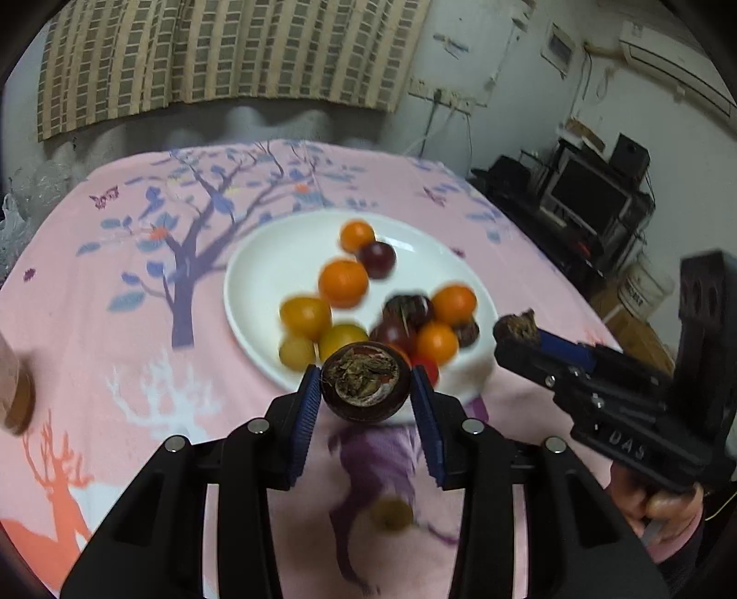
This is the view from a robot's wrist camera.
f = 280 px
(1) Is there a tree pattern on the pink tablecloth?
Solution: Yes, there is.
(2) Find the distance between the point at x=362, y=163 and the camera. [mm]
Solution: The camera is separated from the point at x=362, y=163 by 570mm.
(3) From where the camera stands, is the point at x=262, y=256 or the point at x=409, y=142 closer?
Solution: From the camera's viewpoint, the closer of the point at x=262, y=256 and the point at x=409, y=142 is the point at x=262, y=256.
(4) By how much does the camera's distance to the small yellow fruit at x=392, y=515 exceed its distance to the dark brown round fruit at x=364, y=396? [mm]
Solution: Relative to the camera, the small yellow fruit at x=392, y=515 is deeper than the dark brown round fruit at x=364, y=396 by 41mm.
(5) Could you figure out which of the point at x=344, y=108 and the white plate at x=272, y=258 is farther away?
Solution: In terms of distance to the camera, between the point at x=344, y=108 and the white plate at x=272, y=258 the larger belongs to the point at x=344, y=108.
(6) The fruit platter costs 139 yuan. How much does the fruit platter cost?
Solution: The fruit platter costs 139 yuan.
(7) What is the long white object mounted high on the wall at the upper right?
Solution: It looks like an air conditioner.
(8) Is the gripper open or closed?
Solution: The gripper is closed around a dark round fruit, with its jaws held apart by it.
